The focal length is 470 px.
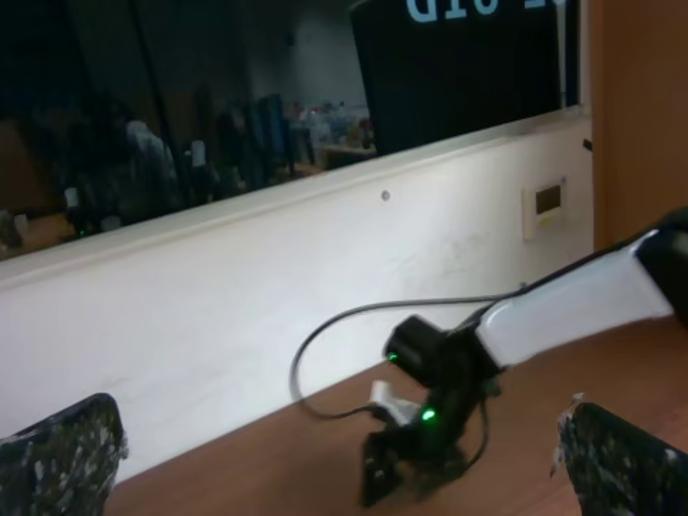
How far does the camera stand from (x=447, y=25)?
0.878 m

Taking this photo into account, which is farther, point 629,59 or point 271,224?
point 629,59

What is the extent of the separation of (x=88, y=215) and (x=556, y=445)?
772 millimetres

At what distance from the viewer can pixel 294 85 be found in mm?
786

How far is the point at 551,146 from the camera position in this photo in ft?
3.328

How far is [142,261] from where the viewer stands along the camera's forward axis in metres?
0.690

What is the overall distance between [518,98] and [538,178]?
17.9 cm

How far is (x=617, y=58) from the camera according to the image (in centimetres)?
97.3

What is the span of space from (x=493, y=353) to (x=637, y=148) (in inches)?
31.11

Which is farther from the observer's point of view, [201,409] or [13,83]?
[201,409]

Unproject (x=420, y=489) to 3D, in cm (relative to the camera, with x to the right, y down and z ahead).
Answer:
(10.7, 32.2, 64.1)

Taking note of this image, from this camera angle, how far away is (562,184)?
3.430 ft

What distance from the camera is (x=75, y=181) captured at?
2.248 ft

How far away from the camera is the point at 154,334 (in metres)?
0.722

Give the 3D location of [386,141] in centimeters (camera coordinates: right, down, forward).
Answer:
(8.0, -22.1, 88.0)

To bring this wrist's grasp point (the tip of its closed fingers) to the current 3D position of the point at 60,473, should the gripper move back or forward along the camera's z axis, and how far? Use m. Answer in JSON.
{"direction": "back", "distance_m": 0.019}

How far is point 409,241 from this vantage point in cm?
90.0

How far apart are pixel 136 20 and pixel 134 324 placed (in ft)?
1.458

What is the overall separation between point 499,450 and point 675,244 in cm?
47.0

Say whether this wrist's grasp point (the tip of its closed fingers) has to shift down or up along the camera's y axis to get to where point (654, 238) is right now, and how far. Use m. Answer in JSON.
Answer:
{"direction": "up", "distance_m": 0.048}

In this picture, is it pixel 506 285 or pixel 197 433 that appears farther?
pixel 506 285

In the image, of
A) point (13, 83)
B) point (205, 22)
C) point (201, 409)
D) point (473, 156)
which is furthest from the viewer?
point (473, 156)

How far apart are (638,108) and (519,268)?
418 mm

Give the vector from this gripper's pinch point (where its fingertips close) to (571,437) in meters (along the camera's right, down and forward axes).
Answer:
(0.046, 0.004, 0.001)

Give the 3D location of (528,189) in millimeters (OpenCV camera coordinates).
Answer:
(401, -148, 1003)

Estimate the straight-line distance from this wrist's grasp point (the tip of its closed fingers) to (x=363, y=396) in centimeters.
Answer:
79.2

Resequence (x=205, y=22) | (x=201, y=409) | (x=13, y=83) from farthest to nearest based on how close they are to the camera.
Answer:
1. (x=201, y=409)
2. (x=205, y=22)
3. (x=13, y=83)
